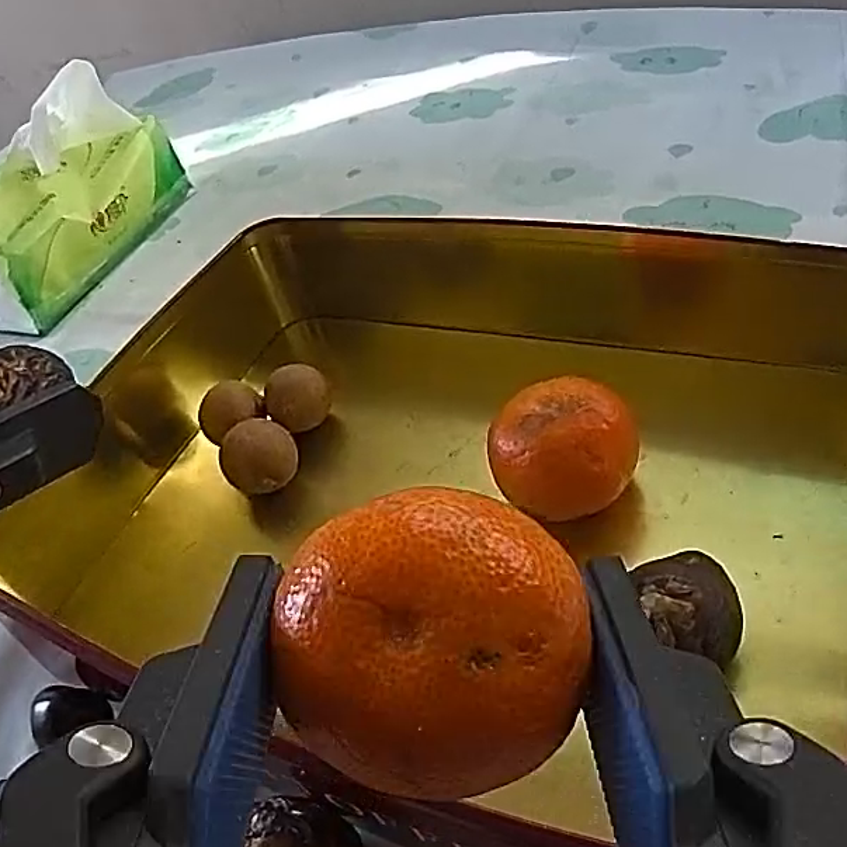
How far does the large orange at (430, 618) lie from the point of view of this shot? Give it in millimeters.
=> Looks like 97 millimeters.
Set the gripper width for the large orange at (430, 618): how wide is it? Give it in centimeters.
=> About 3.9 centimeters.
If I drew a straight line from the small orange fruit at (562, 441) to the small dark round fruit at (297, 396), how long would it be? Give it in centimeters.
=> ~10.0 centimeters
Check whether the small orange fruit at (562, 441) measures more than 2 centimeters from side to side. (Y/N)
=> Y
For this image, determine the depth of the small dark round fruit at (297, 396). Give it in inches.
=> I'd estimate 11.3 inches.
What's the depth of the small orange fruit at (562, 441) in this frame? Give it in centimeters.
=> About 22.7 centimeters.
